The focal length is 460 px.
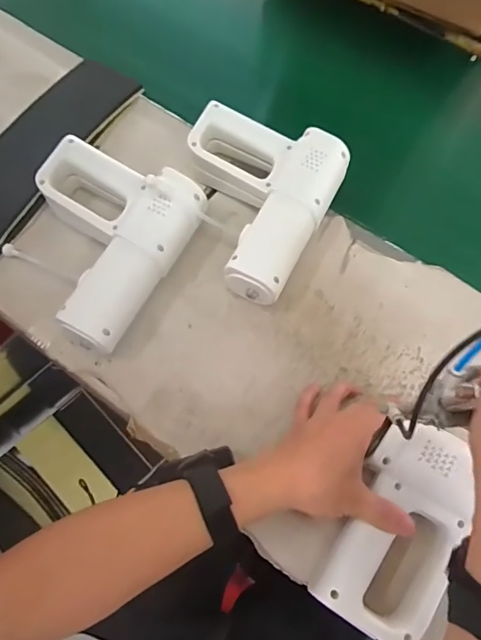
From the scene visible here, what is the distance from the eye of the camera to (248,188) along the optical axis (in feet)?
1.732

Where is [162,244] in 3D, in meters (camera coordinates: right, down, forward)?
(-0.083, -0.081, 0.494)

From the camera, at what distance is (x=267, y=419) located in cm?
47.6

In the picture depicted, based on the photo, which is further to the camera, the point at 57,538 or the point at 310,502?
the point at 310,502

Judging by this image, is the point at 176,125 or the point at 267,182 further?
the point at 176,125

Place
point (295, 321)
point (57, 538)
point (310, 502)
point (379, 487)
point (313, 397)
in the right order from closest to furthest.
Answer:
point (57, 538) → point (310, 502) → point (379, 487) → point (313, 397) → point (295, 321)

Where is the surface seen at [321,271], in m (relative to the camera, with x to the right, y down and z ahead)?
(0.094, -0.056, 0.534)

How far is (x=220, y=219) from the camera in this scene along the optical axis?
1.864 feet

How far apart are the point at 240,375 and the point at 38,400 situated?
0.845m

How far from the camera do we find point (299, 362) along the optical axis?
0.499m

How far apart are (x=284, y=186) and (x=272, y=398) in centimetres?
23.9

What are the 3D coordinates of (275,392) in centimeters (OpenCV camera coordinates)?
(3.7, 7.6, 48.5)

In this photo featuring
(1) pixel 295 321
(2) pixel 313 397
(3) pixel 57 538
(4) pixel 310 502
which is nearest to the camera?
(3) pixel 57 538

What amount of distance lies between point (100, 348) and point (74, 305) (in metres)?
0.051

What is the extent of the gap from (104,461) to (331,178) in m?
0.959

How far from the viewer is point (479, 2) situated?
25.05 inches

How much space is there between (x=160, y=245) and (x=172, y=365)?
0.129m

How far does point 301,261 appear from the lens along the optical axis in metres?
0.534

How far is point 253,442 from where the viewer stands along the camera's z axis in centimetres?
46.8

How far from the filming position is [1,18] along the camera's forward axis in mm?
731

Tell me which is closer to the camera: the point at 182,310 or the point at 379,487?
the point at 379,487

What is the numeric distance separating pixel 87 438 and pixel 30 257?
2.469 feet

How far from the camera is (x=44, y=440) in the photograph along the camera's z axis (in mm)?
1149
